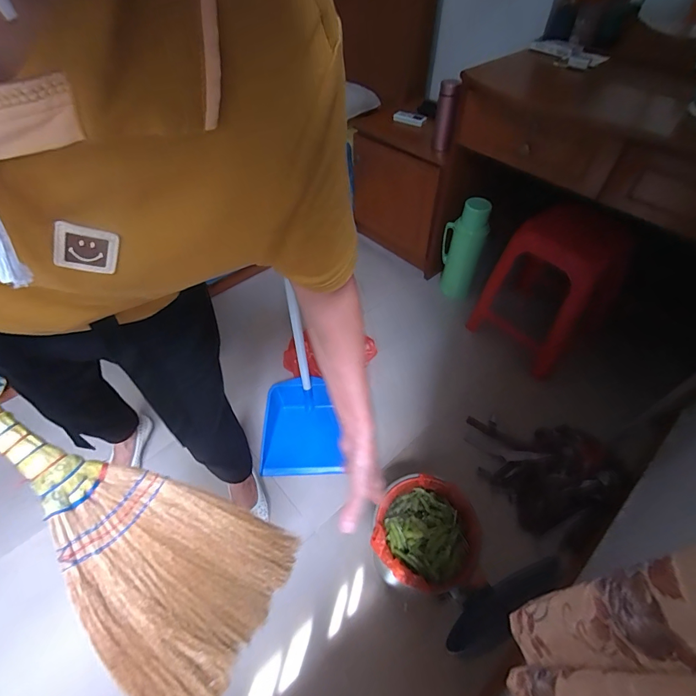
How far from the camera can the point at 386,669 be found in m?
0.996

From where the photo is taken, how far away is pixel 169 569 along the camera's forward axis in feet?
1.450

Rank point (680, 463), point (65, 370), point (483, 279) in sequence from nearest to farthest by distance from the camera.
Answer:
point (65, 370) → point (680, 463) → point (483, 279)

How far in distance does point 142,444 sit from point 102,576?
2.637ft

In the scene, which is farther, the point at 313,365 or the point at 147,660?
the point at 313,365

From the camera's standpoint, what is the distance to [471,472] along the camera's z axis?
1.190 meters

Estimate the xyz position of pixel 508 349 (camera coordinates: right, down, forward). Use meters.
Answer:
(0.610, 0.005, 1.440)

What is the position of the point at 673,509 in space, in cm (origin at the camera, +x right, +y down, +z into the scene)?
(96.5, 47.8, 112.5)

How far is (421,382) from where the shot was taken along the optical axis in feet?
5.126

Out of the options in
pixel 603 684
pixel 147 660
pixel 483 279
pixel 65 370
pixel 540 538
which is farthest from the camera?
pixel 483 279

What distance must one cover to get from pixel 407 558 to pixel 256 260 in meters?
0.712

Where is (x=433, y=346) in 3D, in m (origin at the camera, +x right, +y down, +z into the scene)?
(0.355, -0.008, 1.582)

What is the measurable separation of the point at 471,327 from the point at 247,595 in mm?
1230

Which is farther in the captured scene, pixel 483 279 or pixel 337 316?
pixel 483 279

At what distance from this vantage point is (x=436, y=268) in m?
1.592

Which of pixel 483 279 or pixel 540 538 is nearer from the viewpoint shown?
pixel 540 538

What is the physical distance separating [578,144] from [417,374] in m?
0.939

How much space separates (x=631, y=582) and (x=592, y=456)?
3.118 feet

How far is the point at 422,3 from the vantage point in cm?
141.8

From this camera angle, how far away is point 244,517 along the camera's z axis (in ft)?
1.652

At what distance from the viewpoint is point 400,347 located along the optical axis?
1.692 metres

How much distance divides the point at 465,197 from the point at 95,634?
1418mm

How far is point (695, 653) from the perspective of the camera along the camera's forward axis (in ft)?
0.664
